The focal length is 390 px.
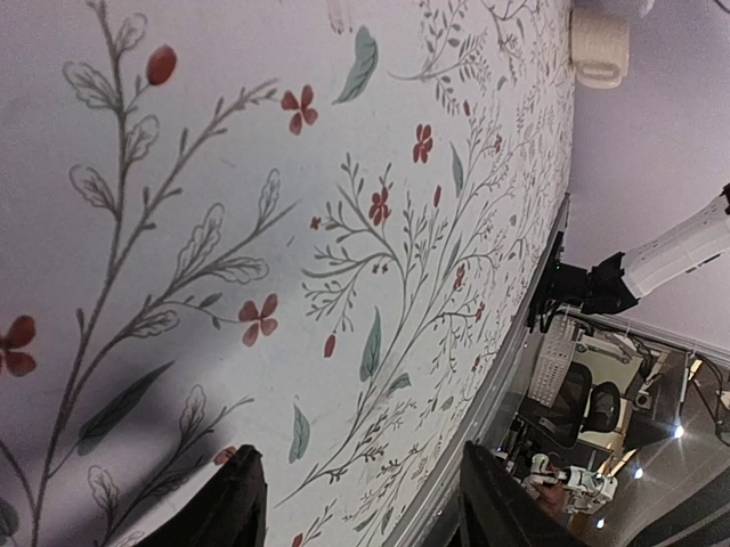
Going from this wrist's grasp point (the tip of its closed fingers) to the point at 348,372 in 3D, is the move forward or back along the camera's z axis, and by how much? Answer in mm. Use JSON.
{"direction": "forward", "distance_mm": 48}

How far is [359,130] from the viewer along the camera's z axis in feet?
0.367

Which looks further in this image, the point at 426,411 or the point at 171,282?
the point at 426,411

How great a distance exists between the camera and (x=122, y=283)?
64mm

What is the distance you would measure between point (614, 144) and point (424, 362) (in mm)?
609

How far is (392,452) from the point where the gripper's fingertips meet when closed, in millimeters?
127

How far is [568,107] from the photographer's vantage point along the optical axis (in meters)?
0.478

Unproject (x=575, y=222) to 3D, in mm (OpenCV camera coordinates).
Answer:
(438, -93, 712)

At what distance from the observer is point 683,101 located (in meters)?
0.442

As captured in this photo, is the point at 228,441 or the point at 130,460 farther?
the point at 228,441

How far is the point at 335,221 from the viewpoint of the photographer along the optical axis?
114mm

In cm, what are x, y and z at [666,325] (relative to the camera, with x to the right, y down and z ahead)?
(69.5, 13.1, 69.2)

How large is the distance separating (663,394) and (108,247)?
3.577 feet

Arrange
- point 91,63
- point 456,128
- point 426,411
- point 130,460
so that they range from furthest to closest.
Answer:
point 426,411, point 456,128, point 130,460, point 91,63

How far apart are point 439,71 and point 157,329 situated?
0.454 feet

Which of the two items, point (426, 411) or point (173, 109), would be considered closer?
point (173, 109)

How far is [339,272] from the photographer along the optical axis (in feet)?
0.399

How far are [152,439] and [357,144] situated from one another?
0.321ft

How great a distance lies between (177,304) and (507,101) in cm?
23.1

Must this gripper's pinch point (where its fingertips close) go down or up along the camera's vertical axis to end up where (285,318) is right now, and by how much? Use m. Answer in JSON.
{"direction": "up", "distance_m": 0.038}

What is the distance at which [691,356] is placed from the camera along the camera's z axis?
0.647 meters

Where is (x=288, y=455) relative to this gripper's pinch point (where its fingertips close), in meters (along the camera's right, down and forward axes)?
(-0.026, 0.013, 0.029)

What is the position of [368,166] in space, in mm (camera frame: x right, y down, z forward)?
(2, -32, 120)

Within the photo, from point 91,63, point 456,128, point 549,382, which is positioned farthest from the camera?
point 549,382

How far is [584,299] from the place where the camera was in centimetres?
52.4

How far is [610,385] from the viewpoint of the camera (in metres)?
1.592

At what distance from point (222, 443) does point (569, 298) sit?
0.569 meters
